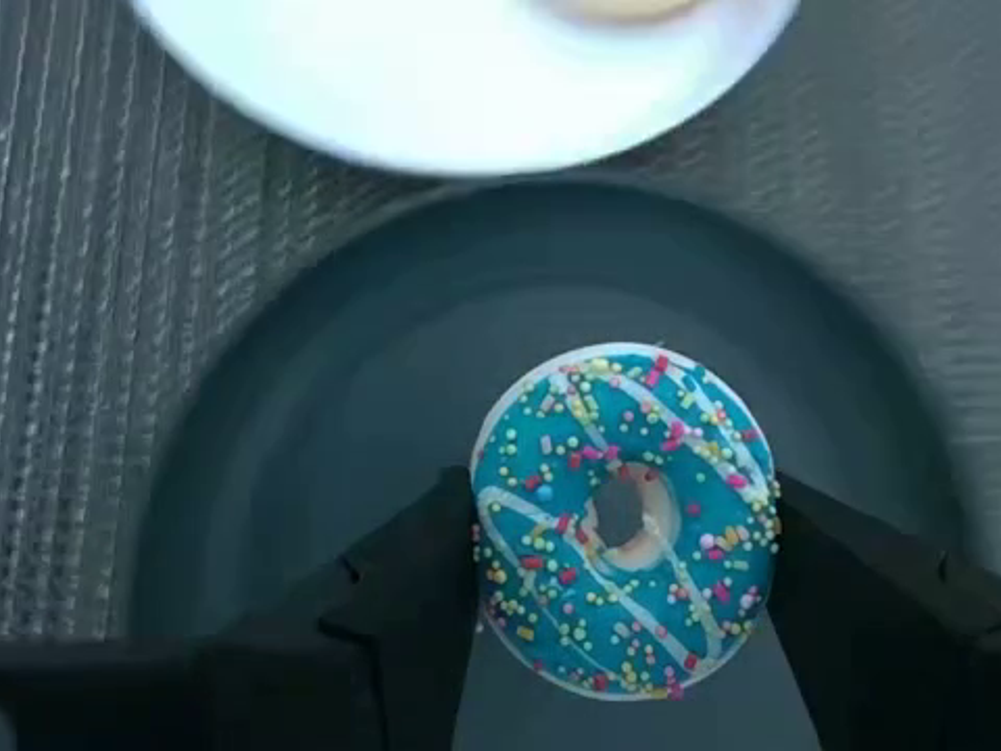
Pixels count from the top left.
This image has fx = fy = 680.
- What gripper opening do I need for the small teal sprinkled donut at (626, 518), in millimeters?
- around 40 millimeters
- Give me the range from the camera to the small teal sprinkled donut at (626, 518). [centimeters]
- around 9.3 centimeters
